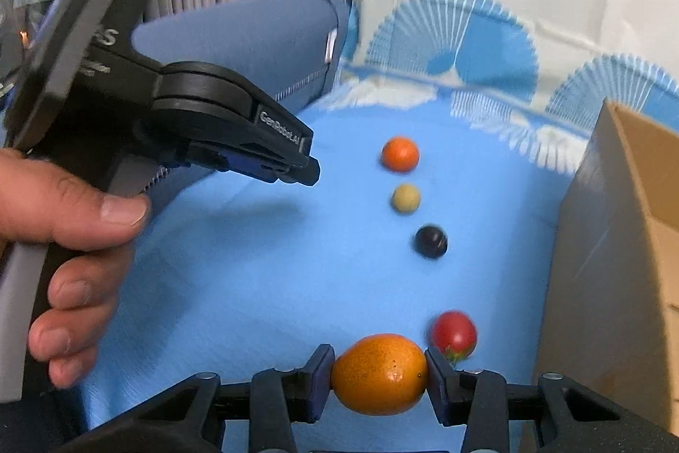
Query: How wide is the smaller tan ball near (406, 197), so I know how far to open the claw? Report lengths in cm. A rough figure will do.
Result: 3 centimetres.
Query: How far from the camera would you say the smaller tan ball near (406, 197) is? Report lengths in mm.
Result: 321 millimetres.
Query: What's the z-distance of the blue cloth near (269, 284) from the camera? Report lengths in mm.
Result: 263 millimetres.
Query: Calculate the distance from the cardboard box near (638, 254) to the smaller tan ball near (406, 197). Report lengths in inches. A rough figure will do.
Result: 9 inches.
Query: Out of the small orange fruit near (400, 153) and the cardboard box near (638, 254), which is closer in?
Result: The cardboard box.
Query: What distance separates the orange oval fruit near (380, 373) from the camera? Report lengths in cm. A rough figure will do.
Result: 12 centimetres.
